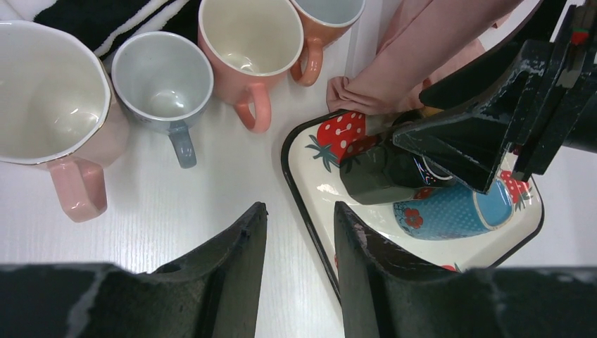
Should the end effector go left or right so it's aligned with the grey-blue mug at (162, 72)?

left

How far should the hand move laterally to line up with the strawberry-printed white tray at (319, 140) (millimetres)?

right: 22

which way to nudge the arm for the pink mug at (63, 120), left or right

left

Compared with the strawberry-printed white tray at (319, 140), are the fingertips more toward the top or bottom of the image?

Bottom.

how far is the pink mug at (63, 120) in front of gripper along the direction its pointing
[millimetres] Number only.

125

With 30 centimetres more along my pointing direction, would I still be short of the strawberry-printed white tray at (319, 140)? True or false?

False.

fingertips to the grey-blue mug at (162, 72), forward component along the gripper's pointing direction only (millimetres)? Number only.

155

